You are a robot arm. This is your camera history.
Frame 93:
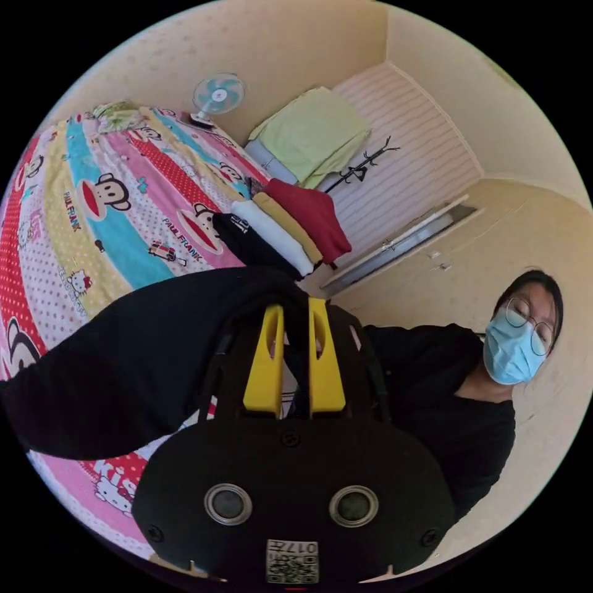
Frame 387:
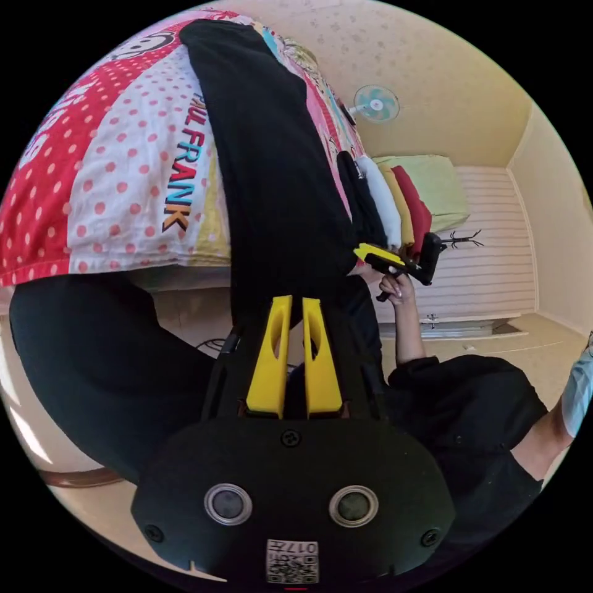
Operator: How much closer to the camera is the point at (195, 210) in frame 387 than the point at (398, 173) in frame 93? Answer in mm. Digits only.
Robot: 1516
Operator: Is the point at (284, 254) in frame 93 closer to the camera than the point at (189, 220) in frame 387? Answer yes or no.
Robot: no
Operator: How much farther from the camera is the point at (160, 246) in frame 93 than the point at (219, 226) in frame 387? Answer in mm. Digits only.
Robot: 188
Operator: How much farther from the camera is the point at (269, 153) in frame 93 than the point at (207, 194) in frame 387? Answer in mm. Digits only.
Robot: 1486
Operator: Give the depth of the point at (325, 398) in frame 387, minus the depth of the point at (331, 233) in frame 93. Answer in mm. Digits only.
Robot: -511
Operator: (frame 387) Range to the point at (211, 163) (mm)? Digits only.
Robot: 129
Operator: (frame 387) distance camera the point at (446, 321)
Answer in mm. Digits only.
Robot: 1456
